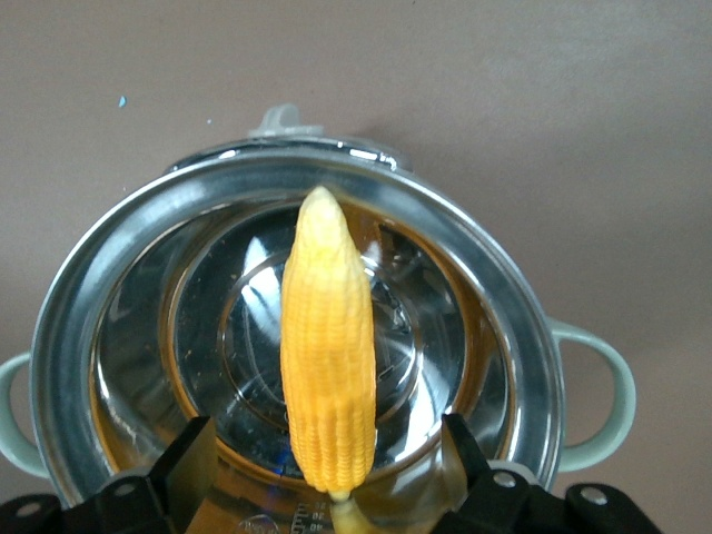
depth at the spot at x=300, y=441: 7.8 inches
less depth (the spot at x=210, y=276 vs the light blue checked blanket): no light blue checked blanket visible
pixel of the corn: x=326, y=356
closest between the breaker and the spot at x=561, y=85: not in frame
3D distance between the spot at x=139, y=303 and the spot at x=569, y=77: 11.3 inches
